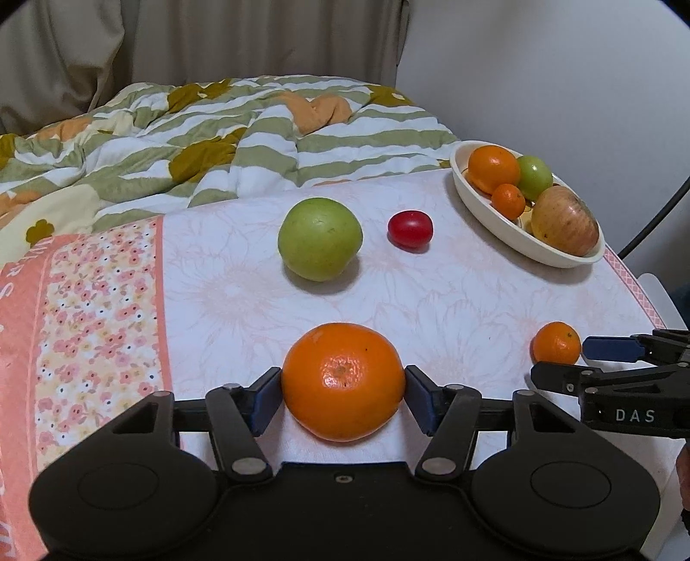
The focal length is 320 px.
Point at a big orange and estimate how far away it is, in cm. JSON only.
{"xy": [343, 376], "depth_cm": 13.0}
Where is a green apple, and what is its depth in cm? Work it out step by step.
Position in the image: (319, 236)
Opposite edges: (294, 272), (342, 204)
Apparent size = √((342 − 294)² + (272 − 204)²) = 83 px
Physical size ≈ 5.1 cm
Depth = focal length × physical size ÷ apparent size = 320 × 5.1 ÷ 83 = 19.7 cm
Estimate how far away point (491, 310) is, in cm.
22.5
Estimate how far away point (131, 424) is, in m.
0.08
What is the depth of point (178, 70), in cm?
89.2
